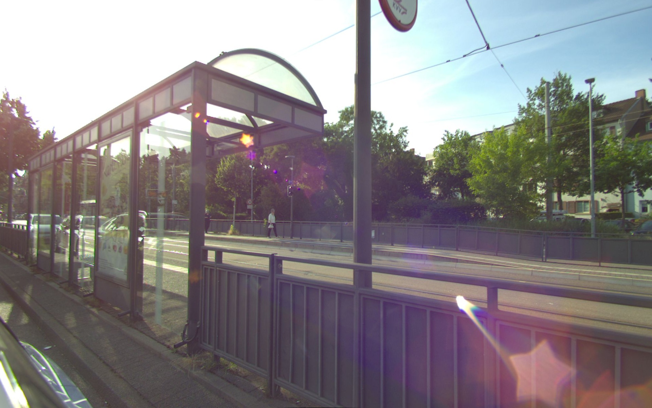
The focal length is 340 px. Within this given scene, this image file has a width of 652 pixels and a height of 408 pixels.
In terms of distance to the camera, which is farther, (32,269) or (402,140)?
(402,140)

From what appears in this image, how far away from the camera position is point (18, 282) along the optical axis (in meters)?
6.65

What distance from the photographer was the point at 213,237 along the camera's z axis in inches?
766

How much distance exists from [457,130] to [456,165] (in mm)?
4788

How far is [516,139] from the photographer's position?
21.9 meters

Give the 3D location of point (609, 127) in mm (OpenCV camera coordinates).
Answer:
(34678, -8784, 40712)

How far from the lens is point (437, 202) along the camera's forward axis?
92.6 ft

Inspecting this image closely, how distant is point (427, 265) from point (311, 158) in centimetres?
1986

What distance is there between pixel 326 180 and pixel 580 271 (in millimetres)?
25629

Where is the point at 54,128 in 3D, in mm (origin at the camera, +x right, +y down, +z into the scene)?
(-11660, -3149, 14819)

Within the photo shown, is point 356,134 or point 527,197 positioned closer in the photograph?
point 356,134

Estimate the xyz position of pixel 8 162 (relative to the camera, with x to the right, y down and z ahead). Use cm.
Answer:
(-1264, -159, 1372)

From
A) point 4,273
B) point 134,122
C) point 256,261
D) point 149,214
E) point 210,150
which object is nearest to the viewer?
point 134,122

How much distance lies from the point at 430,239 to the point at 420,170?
2295cm

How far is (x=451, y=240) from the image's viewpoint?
13258 millimetres

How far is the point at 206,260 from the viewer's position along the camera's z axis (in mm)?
11585

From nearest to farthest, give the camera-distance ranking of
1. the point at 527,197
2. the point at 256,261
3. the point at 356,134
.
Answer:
the point at 356,134 < the point at 256,261 < the point at 527,197

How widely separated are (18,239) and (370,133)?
1139 centimetres

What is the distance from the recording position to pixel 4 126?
1353 centimetres

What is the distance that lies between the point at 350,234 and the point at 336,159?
582 inches

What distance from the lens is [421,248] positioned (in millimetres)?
14164

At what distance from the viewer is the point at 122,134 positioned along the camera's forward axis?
4.11m

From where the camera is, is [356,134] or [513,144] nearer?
[356,134]
